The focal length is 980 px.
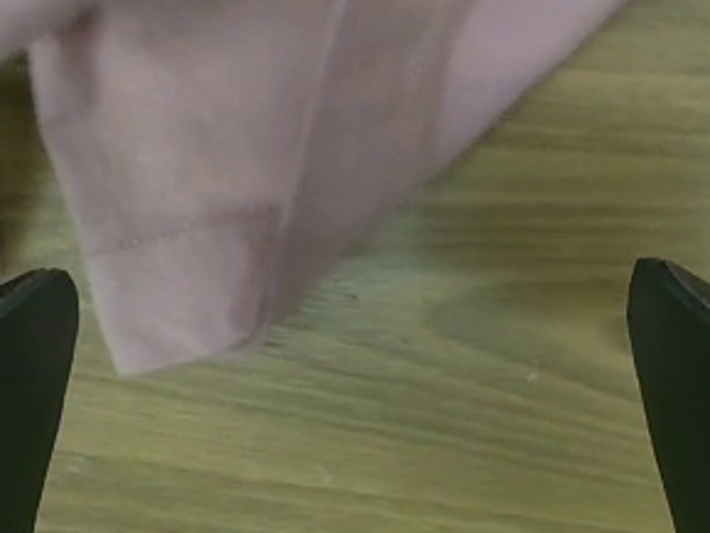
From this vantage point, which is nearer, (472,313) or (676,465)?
(676,465)

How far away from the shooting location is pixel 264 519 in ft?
0.725

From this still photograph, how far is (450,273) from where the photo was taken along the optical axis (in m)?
0.189

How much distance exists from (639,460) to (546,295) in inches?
1.53

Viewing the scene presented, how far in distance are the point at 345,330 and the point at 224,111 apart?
5.0 centimetres

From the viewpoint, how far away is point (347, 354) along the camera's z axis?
20.1 cm

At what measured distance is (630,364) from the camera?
187 millimetres

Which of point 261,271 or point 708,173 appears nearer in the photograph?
point 708,173

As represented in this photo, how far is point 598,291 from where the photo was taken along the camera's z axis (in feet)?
0.602

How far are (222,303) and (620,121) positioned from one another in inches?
3.46

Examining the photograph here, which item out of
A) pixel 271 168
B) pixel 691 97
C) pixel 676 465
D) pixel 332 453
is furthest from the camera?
pixel 332 453

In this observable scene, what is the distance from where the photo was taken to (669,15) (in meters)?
0.162

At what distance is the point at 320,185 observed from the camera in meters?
0.188

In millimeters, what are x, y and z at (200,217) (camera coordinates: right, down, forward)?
(-31, -10, 197)

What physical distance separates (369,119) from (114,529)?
0.385 feet

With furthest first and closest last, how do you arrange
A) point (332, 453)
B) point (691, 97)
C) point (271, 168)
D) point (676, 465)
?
point (332, 453)
point (271, 168)
point (691, 97)
point (676, 465)

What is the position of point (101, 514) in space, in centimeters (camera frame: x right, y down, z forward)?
(-5.8, 5.7, 23.2)

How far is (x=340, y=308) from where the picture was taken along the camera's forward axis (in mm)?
198

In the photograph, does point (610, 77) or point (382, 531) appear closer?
point (610, 77)

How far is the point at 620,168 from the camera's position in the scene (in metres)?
0.174

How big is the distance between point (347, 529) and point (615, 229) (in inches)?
3.51

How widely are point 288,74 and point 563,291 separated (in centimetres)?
6.6

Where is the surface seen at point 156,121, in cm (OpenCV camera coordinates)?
(-3.9, -2.9, 19.2)
